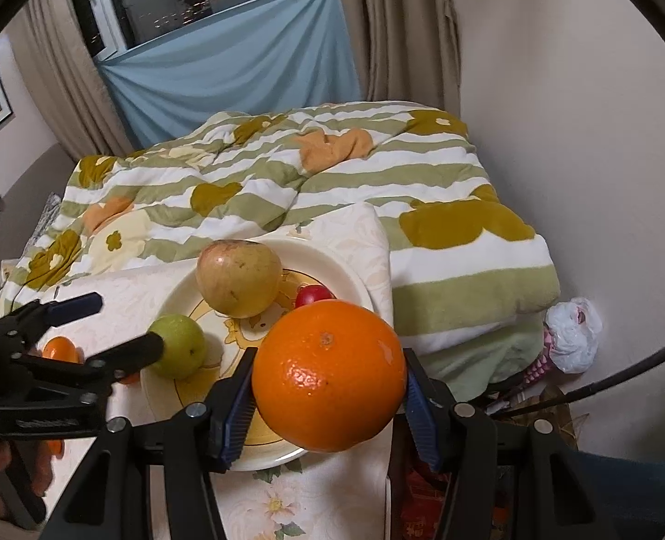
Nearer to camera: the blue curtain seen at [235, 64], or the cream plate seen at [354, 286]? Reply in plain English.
That's the cream plate.
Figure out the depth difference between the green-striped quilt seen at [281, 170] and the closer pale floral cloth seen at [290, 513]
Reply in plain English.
Estimated 20.7 inches.
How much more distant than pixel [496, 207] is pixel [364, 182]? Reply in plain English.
Just about 10.5 inches.
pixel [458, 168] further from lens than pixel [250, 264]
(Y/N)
Y
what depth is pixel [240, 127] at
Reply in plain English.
38.6 inches, roughly.
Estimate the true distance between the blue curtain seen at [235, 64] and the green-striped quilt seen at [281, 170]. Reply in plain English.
Straight line: 36.6 inches.
